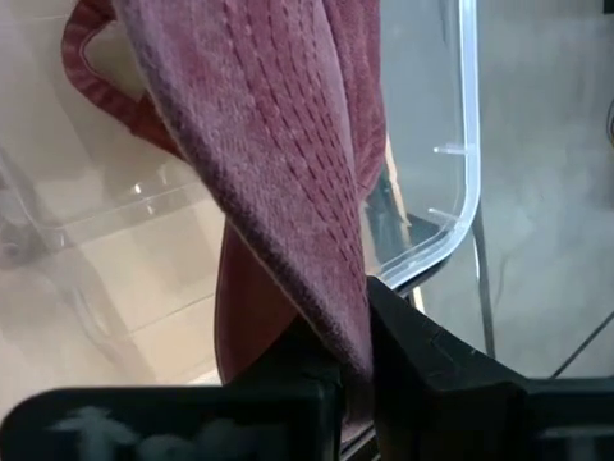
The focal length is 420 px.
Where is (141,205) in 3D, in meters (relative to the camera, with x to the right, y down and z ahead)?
(-0.108, -0.016, 0.272)

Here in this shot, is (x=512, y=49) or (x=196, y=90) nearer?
(x=196, y=90)

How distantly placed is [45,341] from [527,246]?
2.34 meters

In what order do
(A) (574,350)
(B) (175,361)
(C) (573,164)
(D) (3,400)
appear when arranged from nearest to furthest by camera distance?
1. (D) (3,400)
2. (B) (175,361)
3. (C) (573,164)
4. (A) (574,350)

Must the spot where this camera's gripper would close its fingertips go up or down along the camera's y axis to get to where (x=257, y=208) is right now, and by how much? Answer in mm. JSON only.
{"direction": "up", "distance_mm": 22}

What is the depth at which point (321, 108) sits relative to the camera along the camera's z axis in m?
0.09

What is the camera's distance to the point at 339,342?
0.224 feet

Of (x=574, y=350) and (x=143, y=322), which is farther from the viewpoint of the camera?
(x=574, y=350)

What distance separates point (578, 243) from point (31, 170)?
2.88 metres

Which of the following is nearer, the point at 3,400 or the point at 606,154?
the point at 3,400

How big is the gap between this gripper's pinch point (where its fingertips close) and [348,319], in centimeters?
3.5

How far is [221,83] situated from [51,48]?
0.710 feet

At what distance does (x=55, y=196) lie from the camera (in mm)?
245

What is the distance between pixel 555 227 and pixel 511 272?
42.1 cm

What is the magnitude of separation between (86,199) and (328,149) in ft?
0.72

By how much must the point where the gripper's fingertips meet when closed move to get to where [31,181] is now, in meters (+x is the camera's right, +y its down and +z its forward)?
(-0.170, -0.046, 0.128)

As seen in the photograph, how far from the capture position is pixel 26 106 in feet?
0.74

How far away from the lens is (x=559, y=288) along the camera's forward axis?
249.6 cm

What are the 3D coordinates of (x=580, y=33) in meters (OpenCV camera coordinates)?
(1.322, -0.950, 1.943)

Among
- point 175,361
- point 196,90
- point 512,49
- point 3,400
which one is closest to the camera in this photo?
point 196,90

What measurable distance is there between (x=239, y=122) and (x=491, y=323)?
238.5cm

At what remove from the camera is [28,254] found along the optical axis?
245 mm

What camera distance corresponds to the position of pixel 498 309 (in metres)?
2.19

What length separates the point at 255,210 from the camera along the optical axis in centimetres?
6.6

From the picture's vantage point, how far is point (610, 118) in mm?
2293

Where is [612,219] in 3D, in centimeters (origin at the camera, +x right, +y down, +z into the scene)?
(198.7, -7.1, 261.9)

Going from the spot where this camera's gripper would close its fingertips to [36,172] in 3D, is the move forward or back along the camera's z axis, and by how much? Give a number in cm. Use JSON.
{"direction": "forward", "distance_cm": 12.8}
